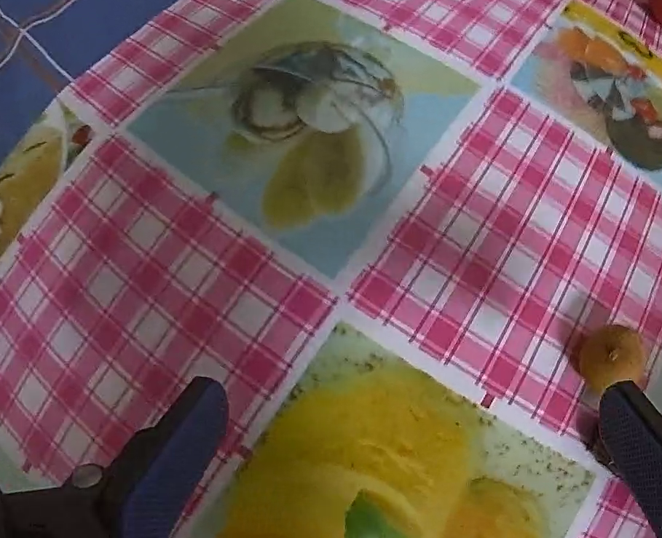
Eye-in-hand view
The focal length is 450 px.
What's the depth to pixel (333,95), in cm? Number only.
18.1

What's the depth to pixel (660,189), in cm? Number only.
16.7

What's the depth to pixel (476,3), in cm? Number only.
20.2

